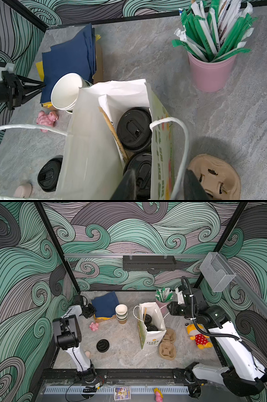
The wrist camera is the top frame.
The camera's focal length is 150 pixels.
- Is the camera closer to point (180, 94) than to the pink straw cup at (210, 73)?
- No.
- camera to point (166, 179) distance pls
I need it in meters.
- 0.240 meters.
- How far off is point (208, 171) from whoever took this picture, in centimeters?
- 34.3 centimeters.
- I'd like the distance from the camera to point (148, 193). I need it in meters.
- 0.277 meters.
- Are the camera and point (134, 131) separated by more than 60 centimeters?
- No.
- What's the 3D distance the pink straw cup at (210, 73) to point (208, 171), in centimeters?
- 21.5 centimeters.
